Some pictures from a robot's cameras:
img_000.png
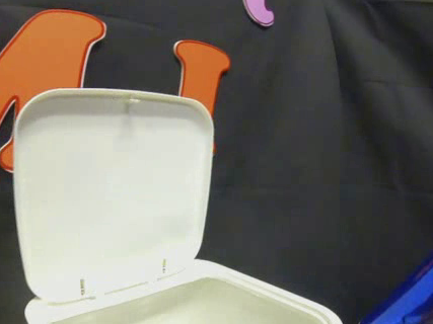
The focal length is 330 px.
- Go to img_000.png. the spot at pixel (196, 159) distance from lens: 321 millimeters.
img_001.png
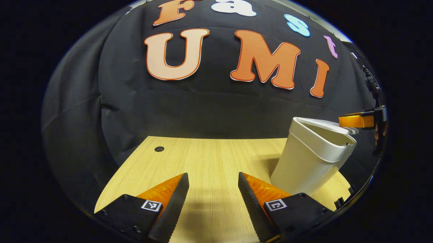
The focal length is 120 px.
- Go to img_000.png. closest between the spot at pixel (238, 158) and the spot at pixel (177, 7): The spot at pixel (177, 7).
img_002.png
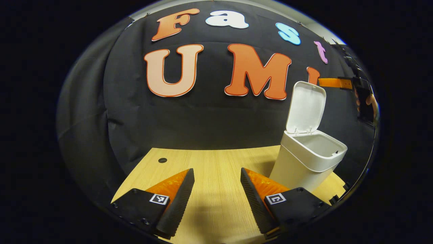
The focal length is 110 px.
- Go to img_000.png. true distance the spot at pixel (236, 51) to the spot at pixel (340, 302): 757 millimeters.
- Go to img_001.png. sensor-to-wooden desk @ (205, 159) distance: 531 millimeters.
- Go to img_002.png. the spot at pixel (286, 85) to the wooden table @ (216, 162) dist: 629 millimeters.
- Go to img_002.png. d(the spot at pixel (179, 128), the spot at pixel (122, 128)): 352 millimeters.
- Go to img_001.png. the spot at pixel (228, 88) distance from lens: 504 millimeters.
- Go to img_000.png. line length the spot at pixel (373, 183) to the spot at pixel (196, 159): 630 millimeters.
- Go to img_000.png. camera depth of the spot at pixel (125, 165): 278 millimeters.
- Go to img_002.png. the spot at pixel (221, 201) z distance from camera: 339 millimeters.
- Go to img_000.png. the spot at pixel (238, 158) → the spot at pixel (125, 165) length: 469 millimeters.
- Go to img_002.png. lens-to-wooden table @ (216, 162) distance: 575 millimeters.
